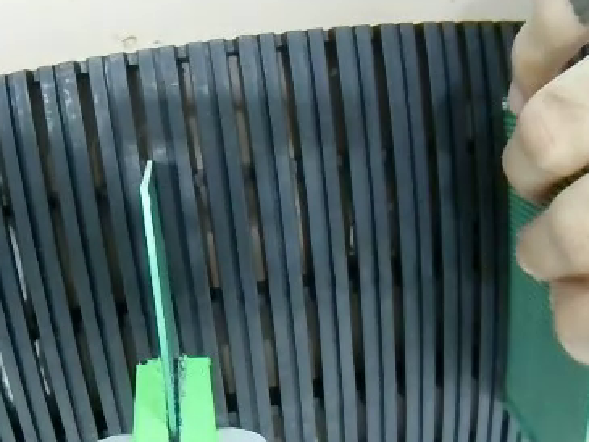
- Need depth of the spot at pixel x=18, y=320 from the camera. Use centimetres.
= 18.2
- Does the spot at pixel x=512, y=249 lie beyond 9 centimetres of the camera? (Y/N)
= Y.
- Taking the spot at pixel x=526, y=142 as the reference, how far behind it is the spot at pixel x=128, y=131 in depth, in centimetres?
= 3.6
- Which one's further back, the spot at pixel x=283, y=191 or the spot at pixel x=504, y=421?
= spot at pixel x=504, y=421
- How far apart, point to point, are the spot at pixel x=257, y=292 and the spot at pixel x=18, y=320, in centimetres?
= 8.3
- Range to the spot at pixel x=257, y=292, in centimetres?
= 19.7
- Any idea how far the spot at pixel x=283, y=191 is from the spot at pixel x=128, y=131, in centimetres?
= 5.4
